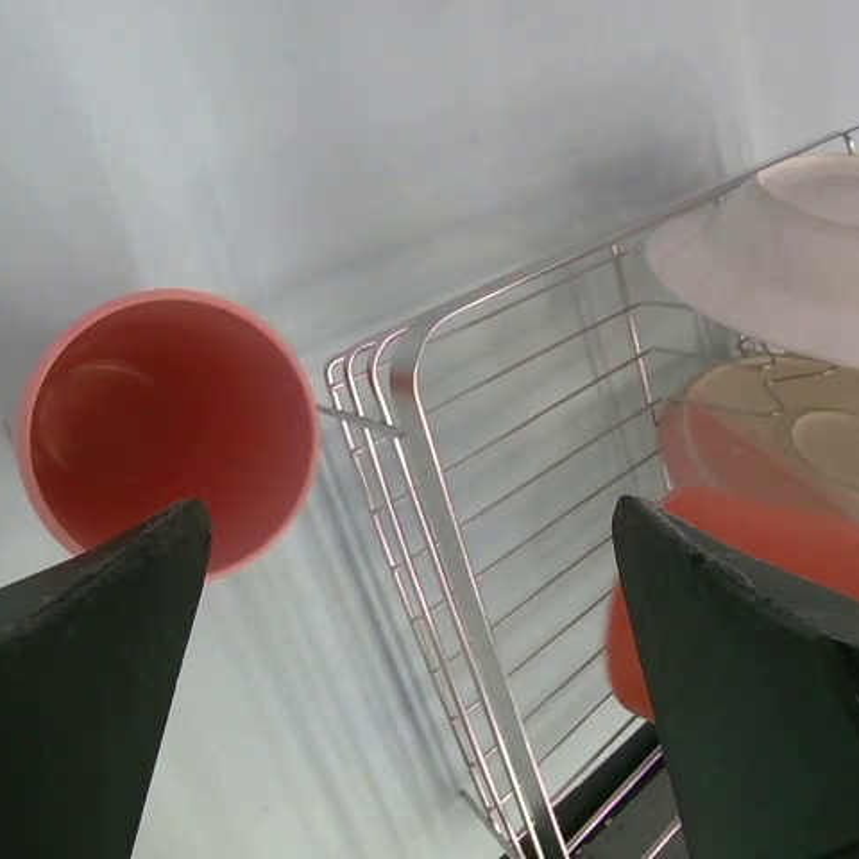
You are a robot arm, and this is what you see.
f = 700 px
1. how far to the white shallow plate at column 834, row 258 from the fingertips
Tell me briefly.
26.5 cm, roughly.
